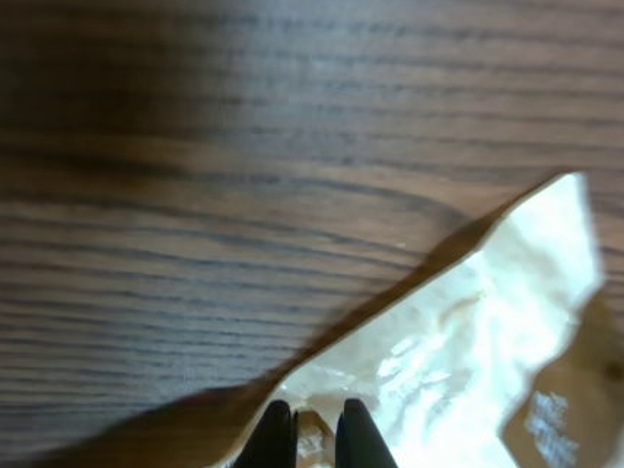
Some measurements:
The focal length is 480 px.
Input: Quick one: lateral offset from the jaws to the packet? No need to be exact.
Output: right by 0.05 m
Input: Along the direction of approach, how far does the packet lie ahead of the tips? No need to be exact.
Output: 0.04 m
